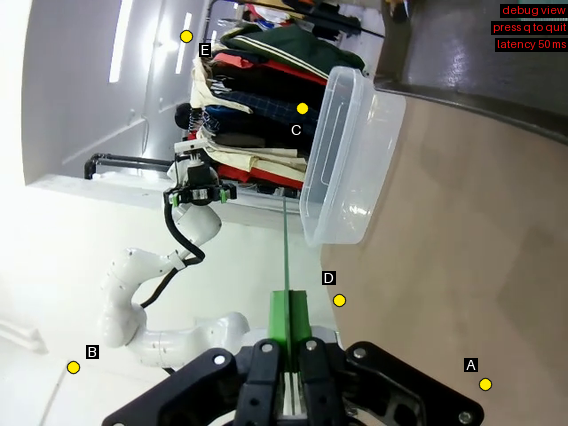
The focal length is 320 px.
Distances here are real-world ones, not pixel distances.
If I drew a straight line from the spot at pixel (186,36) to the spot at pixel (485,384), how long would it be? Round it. 5.6 m
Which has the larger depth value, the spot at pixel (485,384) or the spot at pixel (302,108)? The spot at pixel (302,108)
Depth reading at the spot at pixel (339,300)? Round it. 0.7 m
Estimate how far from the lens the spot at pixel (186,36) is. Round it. 4.5 m
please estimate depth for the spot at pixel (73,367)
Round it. 2.4 m
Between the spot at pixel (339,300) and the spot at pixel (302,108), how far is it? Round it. 1.2 m
